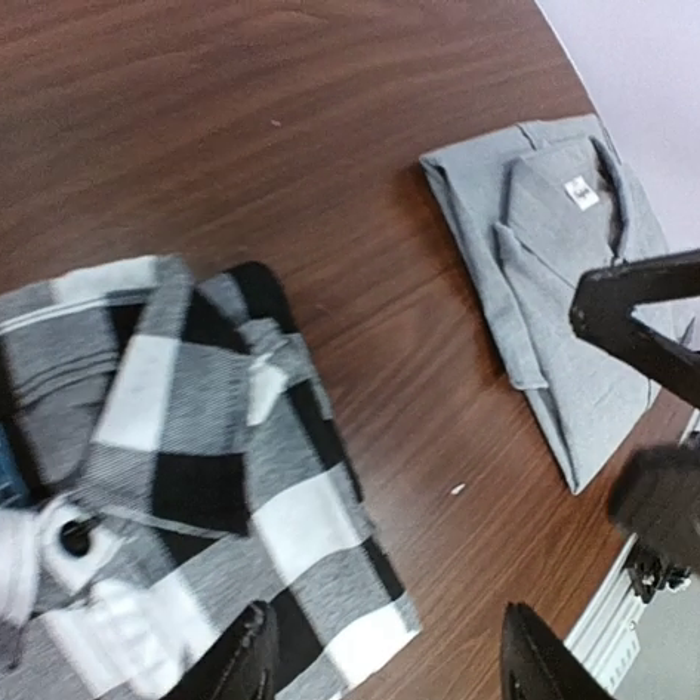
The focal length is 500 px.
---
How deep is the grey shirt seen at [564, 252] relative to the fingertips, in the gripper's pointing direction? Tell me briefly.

24.1 cm from the fingertips.

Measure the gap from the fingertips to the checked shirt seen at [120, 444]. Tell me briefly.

Around 10.5 cm to the checked shirt seen at [120, 444].

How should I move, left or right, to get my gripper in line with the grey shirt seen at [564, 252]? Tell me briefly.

The grey shirt seen at [564, 252]? right.

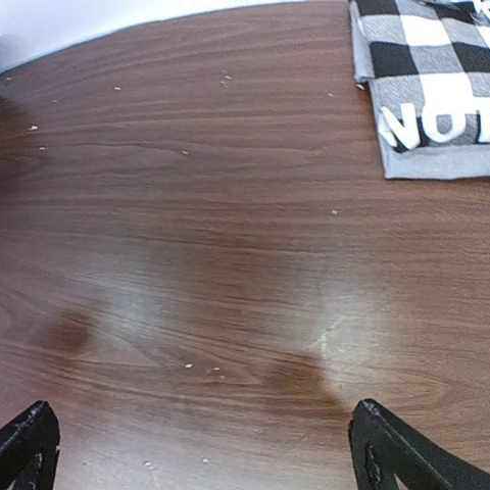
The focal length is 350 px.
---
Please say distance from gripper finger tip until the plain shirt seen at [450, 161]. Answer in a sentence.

The gap is 25.7 cm.

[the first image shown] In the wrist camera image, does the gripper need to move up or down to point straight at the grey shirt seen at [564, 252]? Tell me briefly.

Up, in the camera frame.

